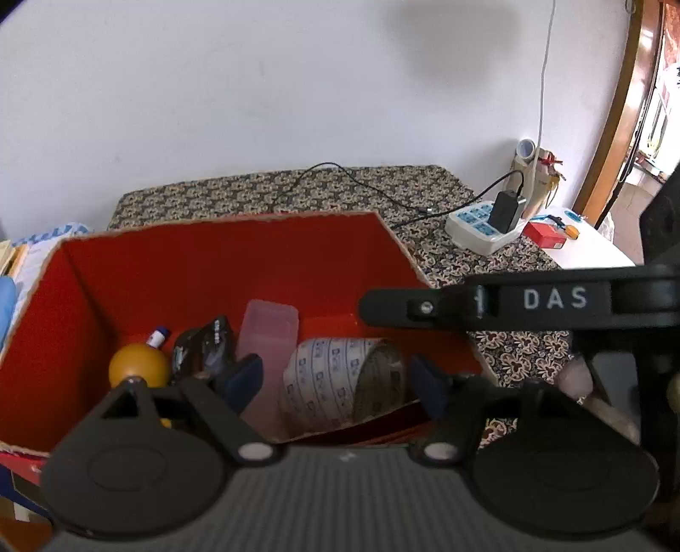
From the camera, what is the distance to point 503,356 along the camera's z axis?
12.85 inches

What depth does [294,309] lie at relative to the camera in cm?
29.9

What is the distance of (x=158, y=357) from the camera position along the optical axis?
0.699ft

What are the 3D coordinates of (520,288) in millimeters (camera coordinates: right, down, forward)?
(50, 2, 82)

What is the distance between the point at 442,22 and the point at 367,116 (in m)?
0.30

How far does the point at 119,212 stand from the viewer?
0.45 meters

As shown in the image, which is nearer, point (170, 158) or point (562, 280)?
point (562, 280)

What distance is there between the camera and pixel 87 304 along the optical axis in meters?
0.22

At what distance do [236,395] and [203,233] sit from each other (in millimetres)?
163

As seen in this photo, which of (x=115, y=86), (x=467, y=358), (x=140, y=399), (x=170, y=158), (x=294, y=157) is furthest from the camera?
(x=294, y=157)

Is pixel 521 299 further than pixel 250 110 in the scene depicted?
No

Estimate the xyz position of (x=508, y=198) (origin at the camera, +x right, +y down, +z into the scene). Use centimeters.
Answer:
(25.5, -13.5, 44.6)

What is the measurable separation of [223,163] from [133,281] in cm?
41.4

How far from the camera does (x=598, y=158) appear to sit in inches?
41.05

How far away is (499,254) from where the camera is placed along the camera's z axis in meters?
0.48

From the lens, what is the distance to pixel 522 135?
82.1cm

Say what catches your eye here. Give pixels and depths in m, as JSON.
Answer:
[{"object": "patterned table", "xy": [297, 191], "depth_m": 0.558}]

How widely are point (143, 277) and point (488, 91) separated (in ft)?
2.87
